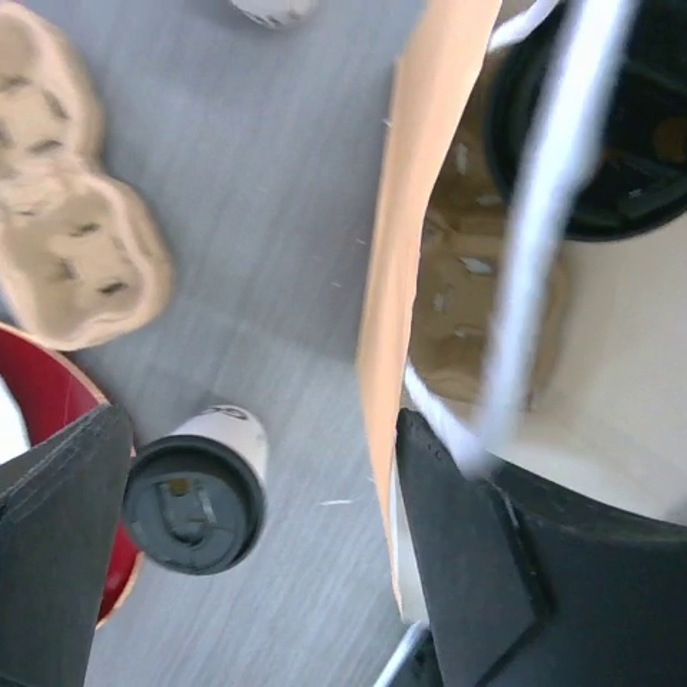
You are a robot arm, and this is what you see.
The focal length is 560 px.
How far back from the lens is the red plate seen at <52, 390>? Use a full sentence.
=> From the lens, the red plate seen at <52, 390> is about 17.1 in away.
With respect to the gripper, is the red plate seen at <52, 390> located on the left or on the right? Use a full sentence.
=> Relative to my fingers, the red plate seen at <52, 390> is on my left.
